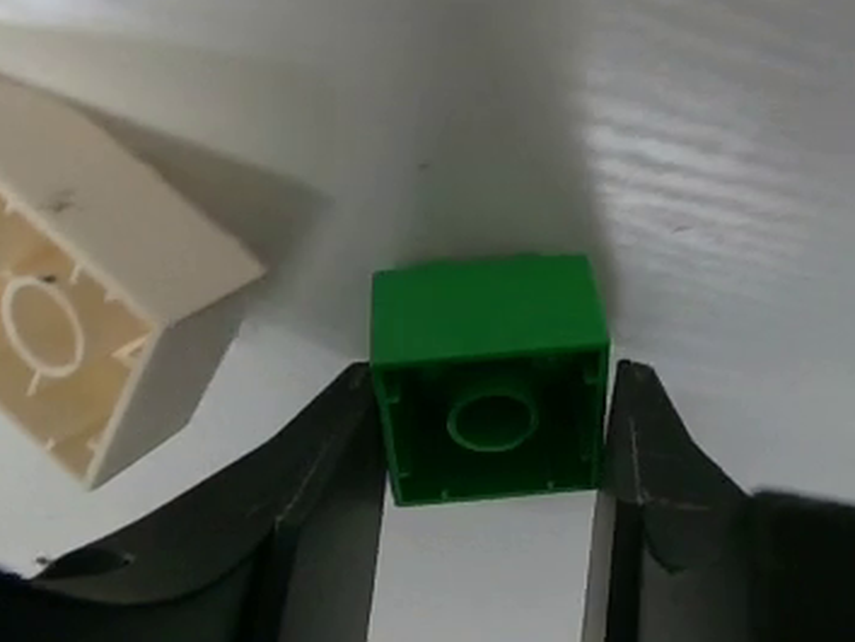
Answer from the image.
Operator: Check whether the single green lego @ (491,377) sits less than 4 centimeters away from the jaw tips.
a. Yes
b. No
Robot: a
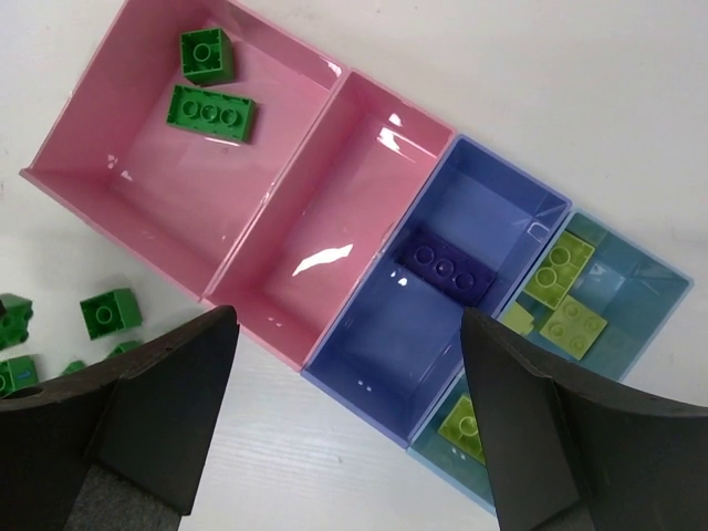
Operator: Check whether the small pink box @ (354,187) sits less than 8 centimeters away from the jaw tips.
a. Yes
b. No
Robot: b
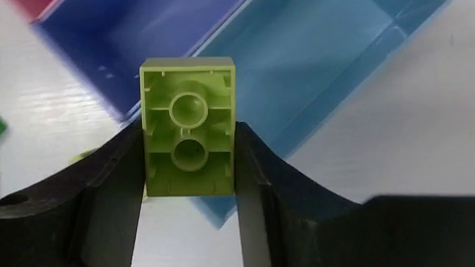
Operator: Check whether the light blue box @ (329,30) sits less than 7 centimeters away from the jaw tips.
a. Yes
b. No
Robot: b
